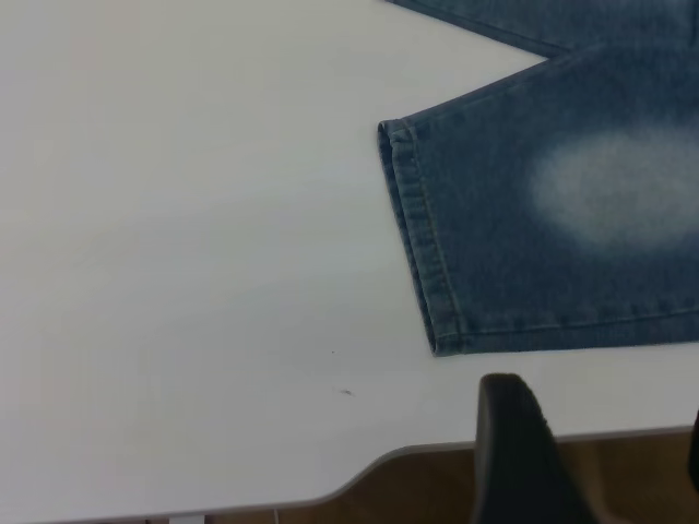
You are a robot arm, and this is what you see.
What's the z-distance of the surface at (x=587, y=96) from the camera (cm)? About 43.8 centimeters
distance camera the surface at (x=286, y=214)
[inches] About 16.4 inches
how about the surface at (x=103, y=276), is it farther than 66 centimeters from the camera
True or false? False
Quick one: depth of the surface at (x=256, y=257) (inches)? About 15.9 inches
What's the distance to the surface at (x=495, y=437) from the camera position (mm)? About 102 millimeters
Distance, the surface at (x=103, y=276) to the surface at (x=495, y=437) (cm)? About 35.0 centimeters
